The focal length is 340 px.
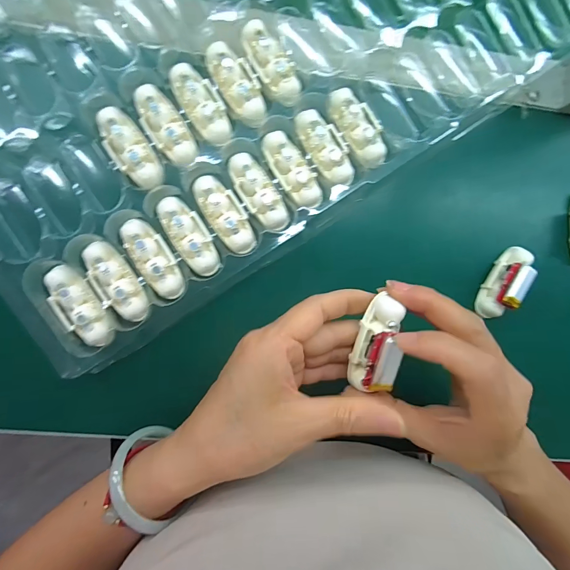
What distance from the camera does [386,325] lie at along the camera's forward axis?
191 millimetres

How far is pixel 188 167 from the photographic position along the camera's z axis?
0.251m

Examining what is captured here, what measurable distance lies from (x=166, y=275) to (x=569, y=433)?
577mm

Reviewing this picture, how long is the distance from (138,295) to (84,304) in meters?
0.038

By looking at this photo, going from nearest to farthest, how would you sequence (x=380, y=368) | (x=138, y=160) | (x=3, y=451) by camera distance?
(x=380, y=368) < (x=138, y=160) < (x=3, y=451)

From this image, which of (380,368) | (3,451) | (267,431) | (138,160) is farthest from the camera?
(3,451)

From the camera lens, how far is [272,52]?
0.816 ft

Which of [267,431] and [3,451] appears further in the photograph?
[3,451]

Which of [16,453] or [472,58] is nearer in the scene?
[472,58]

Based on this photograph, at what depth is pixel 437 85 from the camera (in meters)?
0.273

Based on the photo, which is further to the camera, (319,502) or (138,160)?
(138,160)

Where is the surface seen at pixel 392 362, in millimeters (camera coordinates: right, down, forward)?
(60, 43, 187)

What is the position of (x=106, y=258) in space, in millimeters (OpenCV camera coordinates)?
(-130, -19, 245)

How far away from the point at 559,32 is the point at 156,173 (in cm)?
34.7

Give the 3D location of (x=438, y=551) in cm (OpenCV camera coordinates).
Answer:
(8.3, 14.4, 18.1)

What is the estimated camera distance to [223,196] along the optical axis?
249mm

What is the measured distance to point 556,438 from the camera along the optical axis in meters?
0.485

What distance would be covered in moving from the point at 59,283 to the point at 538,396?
62.6cm

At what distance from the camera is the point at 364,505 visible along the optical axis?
0.674 feet

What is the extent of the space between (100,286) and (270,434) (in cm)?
16.5

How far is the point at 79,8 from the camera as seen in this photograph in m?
0.246

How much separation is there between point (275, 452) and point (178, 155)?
21.0 centimetres

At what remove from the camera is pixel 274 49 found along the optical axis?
24.8 centimetres
